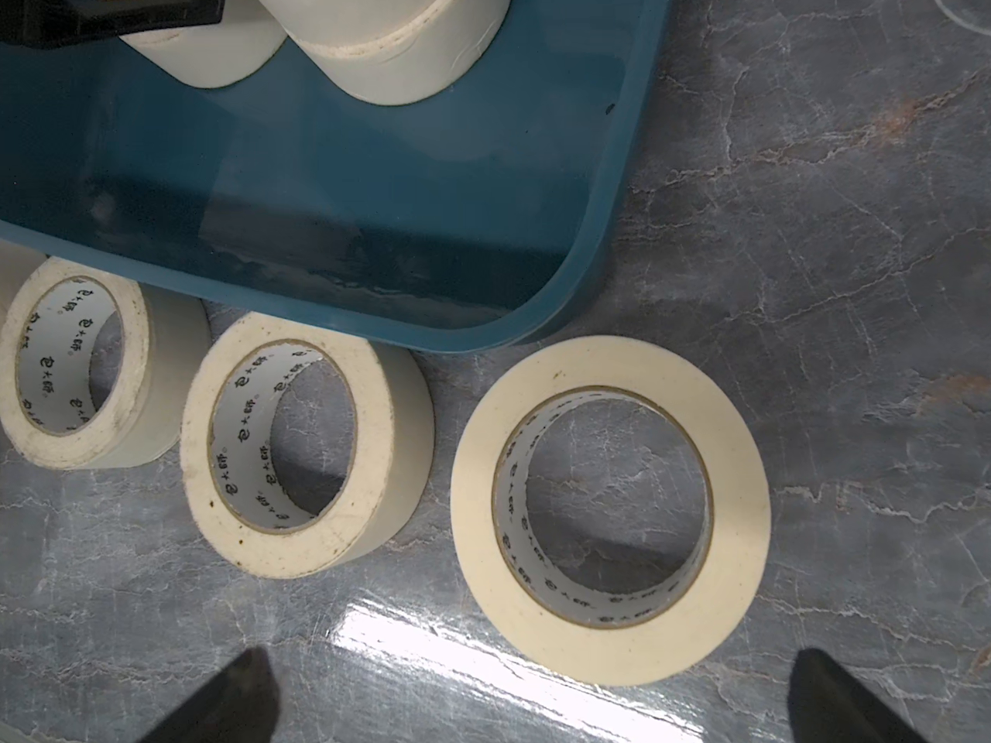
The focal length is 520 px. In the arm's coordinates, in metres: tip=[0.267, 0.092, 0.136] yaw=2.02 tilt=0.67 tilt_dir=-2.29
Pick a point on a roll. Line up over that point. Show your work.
Roll: pixel (626, 638)
Spot straight below the gripper: (618, 559)
Error right in the image ~ 0.007 m
Error up in the image ~ -0.019 m
Image right, in the arm's axes = (cos(yaw), sin(yaw)) = (cos(2.02), sin(2.02)) = (-0.434, 0.901)
Image up, in the arm's axes = (-sin(yaw), cos(yaw)) = (-0.901, -0.434)
Move = error right * image right + error up * image up = 0.007 * (-0.434, 0.901) + (-0.019) * (-0.901, -0.434) = (0.014, 0.015) m
Target = tip + move = (0.267, 0.092) + (0.014, 0.015) = (0.281, 0.107) m
Length of the move = sqrt(0.014**2 + 0.015**2) = 0.021 m
Lined up to begin with (within 0.02 m)? 0.021 >= 0.02, so no
